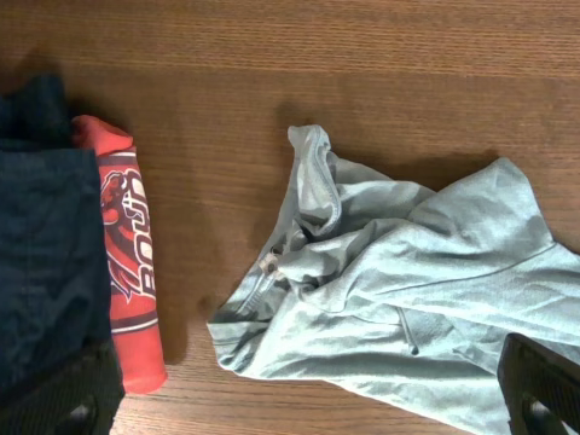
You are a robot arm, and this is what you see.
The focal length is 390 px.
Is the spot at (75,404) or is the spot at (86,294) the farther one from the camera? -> the spot at (86,294)
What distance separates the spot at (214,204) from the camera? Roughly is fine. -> about 12 inches
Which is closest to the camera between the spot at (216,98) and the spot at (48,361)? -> the spot at (48,361)
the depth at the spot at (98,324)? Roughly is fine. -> about 10 inches
